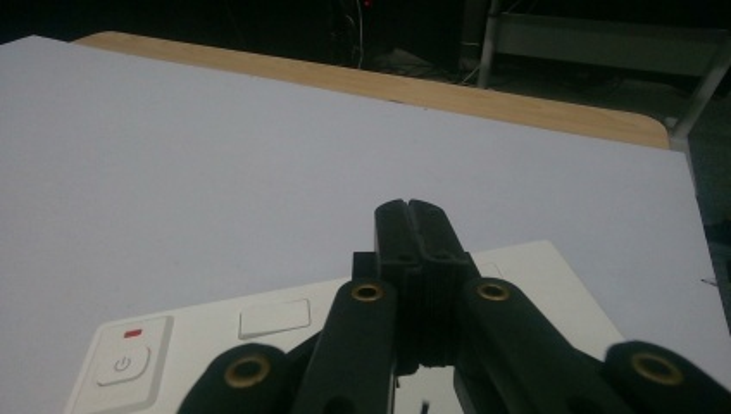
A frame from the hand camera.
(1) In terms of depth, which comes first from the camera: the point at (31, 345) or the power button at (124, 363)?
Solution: power button at (124, 363)
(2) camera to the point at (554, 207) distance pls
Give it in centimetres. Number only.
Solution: 23
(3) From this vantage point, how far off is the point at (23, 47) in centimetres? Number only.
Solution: 51
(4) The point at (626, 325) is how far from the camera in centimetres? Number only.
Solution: 17
